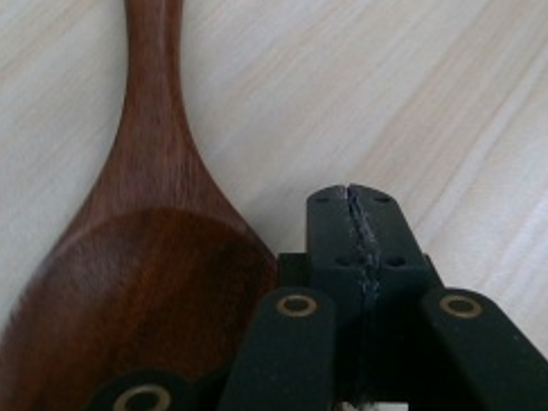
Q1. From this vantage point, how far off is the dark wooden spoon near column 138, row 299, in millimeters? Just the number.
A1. 98

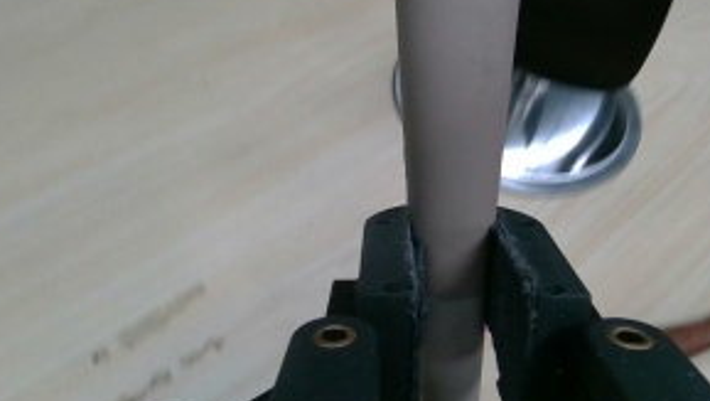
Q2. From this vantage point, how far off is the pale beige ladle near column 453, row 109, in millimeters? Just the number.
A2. 76

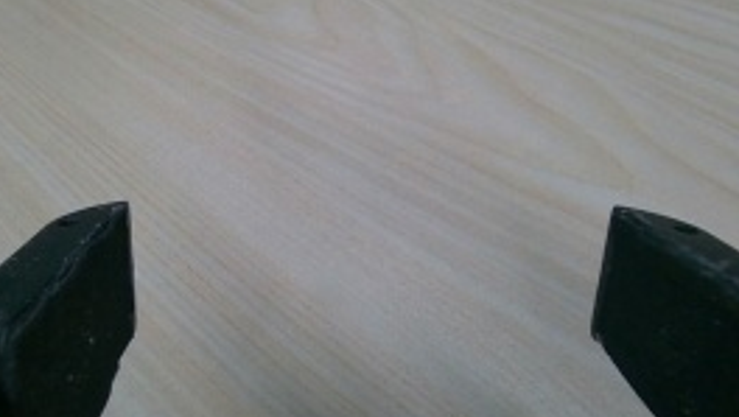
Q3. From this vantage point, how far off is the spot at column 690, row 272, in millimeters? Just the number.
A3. 78

